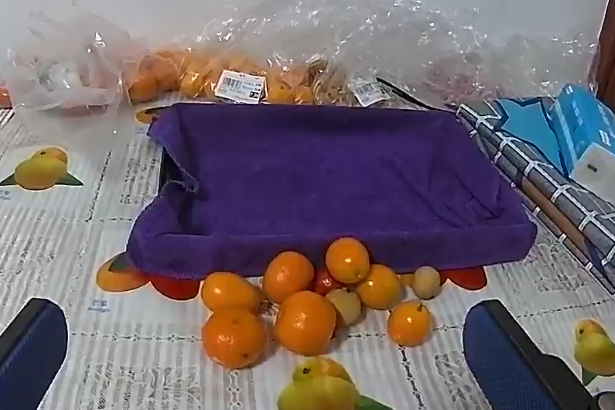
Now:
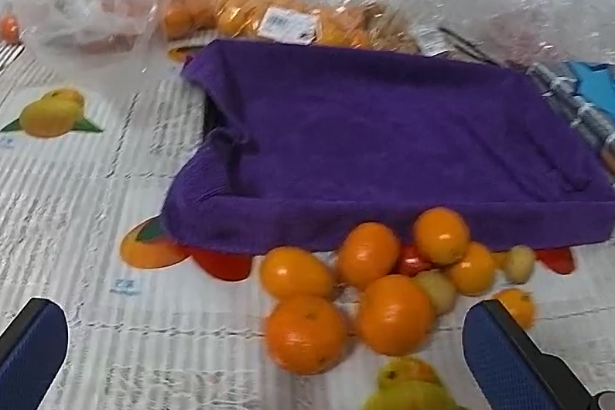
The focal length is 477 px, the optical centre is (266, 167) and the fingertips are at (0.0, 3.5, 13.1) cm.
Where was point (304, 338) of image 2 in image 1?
[230, 338]
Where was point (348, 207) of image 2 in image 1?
[274, 240]
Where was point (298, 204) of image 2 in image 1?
[235, 239]
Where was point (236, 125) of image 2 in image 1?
[188, 177]
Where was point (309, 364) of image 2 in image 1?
[234, 359]
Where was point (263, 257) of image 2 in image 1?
[204, 281]
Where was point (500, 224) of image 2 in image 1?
[412, 249]
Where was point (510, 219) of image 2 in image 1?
[421, 244]
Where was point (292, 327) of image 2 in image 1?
[221, 331]
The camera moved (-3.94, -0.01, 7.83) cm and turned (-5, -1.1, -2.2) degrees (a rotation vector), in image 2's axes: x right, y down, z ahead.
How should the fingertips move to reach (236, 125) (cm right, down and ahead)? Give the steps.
Same point in image 1: (188, 177)
Lens distortion: small
Corrected for the turn = (188, 177) rotated by (5, 1.1, 2.2) degrees = (198, 133)
Parallax in x = 198 - 236 = -38 px
Pixels from centre = 198 - 266 = -68 px
Depth = (focal length * move right - pixels from centre * move ahead) / parallax = (477 * (-3.94) - (-68) * 7.83) / (-38) = (-1879.38 - (-532.44)) / (-38) = -1346.94 / (-38) = 35.4 cm
Right of the camera = (x - centre x) * depth / focal length = (236 - 266) * 35.4 / 477 = -2.2 cm
Down from the camera = (y - centre y) * depth / focal length = (125 - 167) * 35.4 / 477 = -3.1 cm
From the fingertips = (right, down, depth) - fingertips = (-2.2, -3.1, 35.4) - (0.0, 3.5, 13.1) = (-2.2, -6.6, 22.3) cm
Between the fingers? no
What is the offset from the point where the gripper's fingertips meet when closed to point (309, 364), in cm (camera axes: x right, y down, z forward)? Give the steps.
Same point in image 1: (234, 359)
Lens distortion: too large to triangulate
Depth ≈ 21.8 cm
Right of the camera ≈ 2.1 cm
Down from the camera ≈ 9.6 cm
From the fingertips = (right, down, depth) - fingertips = (2.1, 9.6, 21.8) - (0.0, 3.5, 13.1) = (2.1, 6.1, 8.7) cm
Between the fingers? no
